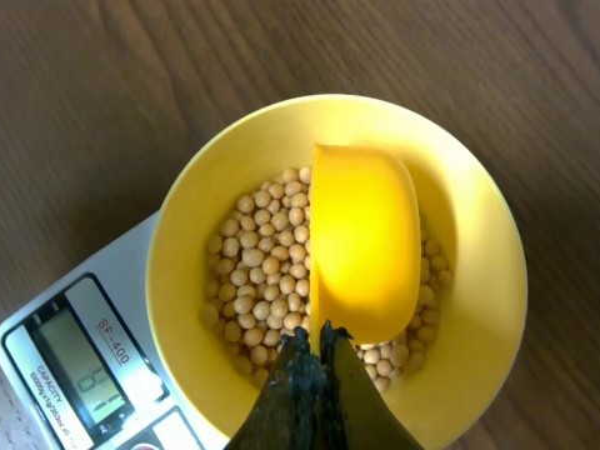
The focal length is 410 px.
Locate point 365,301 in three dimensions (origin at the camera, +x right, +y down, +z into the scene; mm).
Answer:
(17, 19, 103)

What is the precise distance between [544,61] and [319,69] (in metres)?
0.130

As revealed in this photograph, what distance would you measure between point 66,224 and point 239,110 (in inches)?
4.31

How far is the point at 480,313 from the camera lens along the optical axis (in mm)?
137

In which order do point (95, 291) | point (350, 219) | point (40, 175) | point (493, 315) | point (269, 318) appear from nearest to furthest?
point (350, 219), point (493, 315), point (269, 318), point (95, 291), point (40, 175)

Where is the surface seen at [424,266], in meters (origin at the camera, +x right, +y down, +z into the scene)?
(0.049, 0.017, 0.160)

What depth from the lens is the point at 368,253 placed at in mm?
102

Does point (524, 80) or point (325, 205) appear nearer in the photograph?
point (325, 205)

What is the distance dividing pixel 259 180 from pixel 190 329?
62 millimetres

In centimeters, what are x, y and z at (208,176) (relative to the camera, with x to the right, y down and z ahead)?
(-3.2, -1.7, 14.1)

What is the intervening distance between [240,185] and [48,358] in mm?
123

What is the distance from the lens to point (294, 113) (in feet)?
0.451

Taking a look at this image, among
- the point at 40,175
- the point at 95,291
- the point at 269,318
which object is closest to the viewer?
the point at 269,318

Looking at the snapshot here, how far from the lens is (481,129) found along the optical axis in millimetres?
223

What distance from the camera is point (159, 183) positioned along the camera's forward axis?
21.7 centimetres

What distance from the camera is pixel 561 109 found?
8.86 inches

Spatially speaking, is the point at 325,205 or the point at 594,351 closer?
the point at 325,205

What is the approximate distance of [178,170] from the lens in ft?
0.716

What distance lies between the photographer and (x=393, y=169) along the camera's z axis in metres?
0.113

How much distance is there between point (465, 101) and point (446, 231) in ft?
0.360

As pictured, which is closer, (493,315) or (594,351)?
(493,315)

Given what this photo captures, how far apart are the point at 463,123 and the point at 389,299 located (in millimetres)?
157

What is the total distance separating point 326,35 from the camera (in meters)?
0.232
